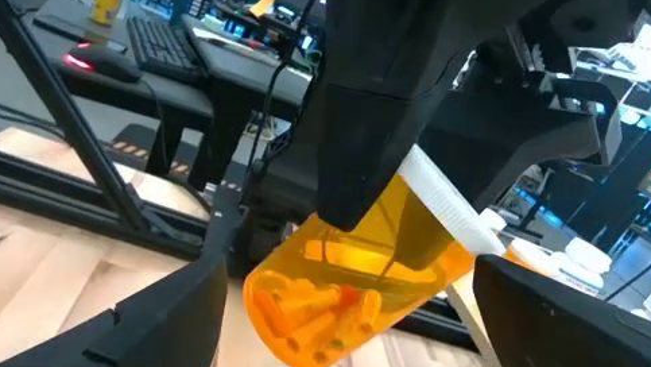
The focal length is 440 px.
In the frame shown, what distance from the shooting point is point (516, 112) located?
15.5 centimetres

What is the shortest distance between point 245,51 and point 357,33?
1042 millimetres

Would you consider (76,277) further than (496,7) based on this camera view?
Yes

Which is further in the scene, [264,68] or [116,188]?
[264,68]

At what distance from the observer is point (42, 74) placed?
1.356 feet

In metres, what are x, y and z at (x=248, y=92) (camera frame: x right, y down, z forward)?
(-0.153, -0.180, 0.869)

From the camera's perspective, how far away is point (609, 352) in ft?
0.21

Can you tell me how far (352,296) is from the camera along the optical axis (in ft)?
0.42

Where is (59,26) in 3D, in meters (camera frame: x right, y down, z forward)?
(-0.509, -0.301, 0.826)

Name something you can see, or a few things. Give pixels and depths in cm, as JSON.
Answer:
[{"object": "orange bottle", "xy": [351, 285], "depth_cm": 12.9}]

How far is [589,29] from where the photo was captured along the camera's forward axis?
0.456 feet

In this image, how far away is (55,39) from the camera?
77.6 centimetres

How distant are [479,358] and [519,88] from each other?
1.818ft

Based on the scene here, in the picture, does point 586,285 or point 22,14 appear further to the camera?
point 586,285

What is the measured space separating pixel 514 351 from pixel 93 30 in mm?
1054

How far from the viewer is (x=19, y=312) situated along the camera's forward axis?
354mm

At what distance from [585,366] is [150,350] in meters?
0.07

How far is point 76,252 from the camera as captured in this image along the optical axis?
1.455ft
